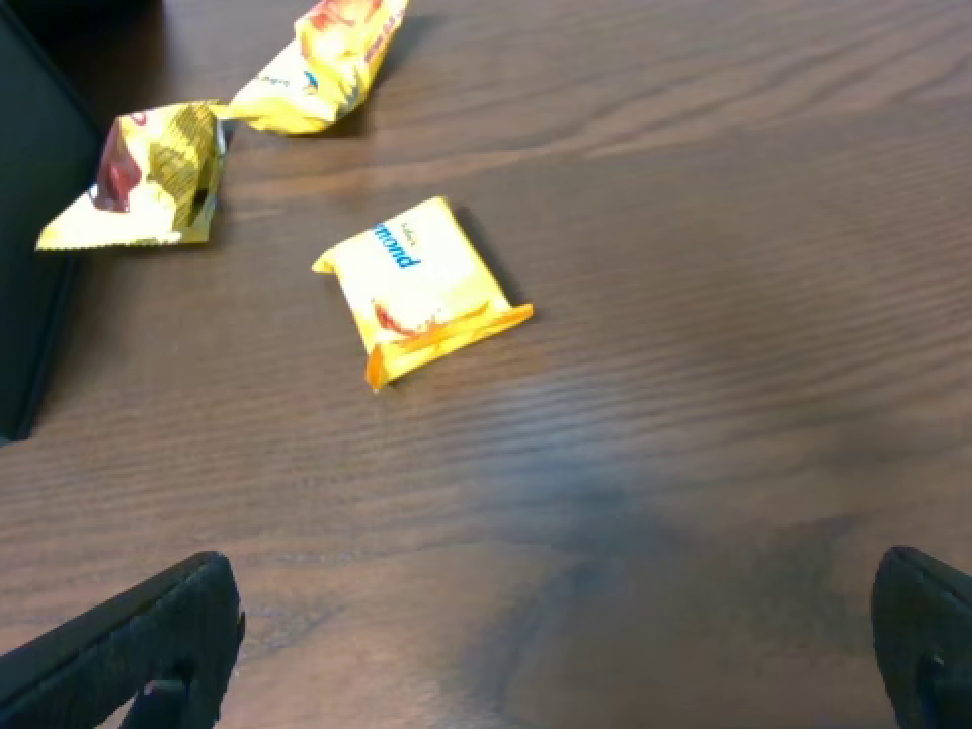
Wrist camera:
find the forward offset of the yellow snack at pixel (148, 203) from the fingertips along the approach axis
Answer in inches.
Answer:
about 7.5 in
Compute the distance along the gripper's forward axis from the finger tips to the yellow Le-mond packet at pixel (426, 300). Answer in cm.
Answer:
about 14.4 cm
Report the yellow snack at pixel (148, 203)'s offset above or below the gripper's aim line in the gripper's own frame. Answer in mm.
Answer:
up 21 mm
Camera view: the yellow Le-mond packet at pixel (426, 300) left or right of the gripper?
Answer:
left
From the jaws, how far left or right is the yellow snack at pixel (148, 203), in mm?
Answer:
left 159 mm
